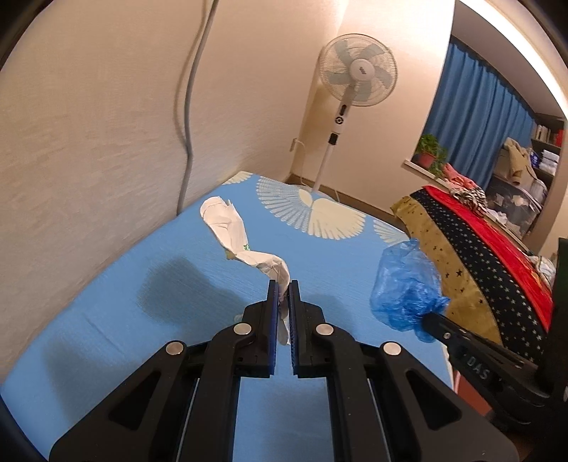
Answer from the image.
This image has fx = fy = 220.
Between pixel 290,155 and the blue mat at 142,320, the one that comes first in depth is the blue mat at 142,320.
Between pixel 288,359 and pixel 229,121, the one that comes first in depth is pixel 288,359.
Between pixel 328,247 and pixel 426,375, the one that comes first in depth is pixel 426,375.
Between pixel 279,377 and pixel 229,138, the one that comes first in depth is pixel 279,377.
